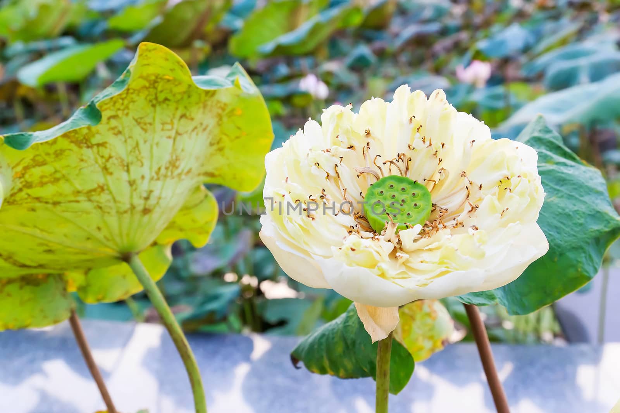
1. Distance to the spotted lotus leaf at (423, 328) exceeds distance to the green lotus leaf at (350, 352) by how much (centimetres)? Just the number.
9.3
2. what's the real distance the green seed pod at (396, 202) to the white lotus flower at (421, 224)
Measure in centimetres. Just the number.
1.8
3. What's the depth of the green seed pod in this frame (centimetres)? Just the number.
45.8
4. Okay, the spot at pixel (369, 314) versus the spot at pixel (177, 175): which one's closer to the camera?
spot at pixel (369, 314)
5. Okay, the white lotus flower at (421, 224) versus the spot at pixel (69, 223): which one's closer to the camera?
white lotus flower at (421, 224)
6. From the camera, how far is the spot at pixel (324, 166) (centimetres)? Just the number.
45.9
7. distance the spotted lotus leaf at (423, 328) and the green lotus leaf at (350, 352)
Measure in centimetres. Just the number.
11.2
